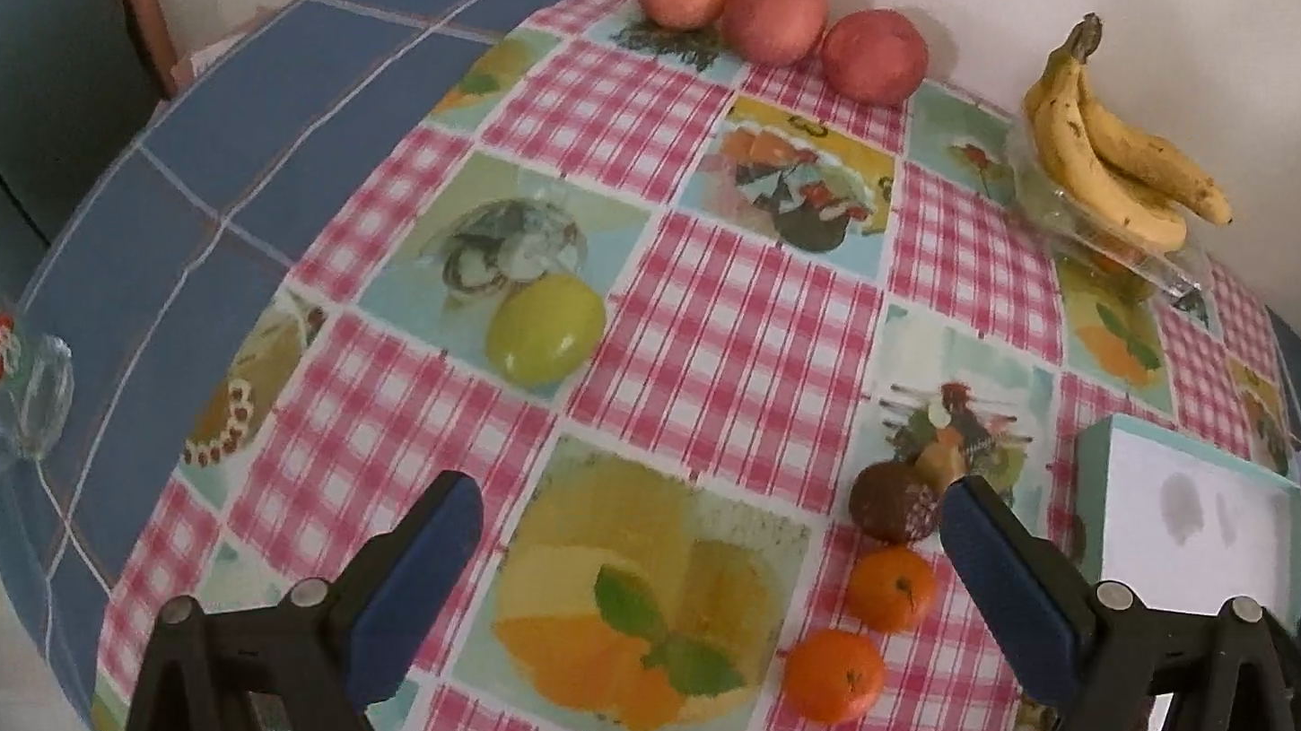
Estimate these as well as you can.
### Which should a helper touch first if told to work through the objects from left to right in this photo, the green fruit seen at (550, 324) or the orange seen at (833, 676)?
the green fruit

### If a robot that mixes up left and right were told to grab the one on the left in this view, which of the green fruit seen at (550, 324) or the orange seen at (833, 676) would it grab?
the orange

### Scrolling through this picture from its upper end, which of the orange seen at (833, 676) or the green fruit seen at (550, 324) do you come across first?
the green fruit

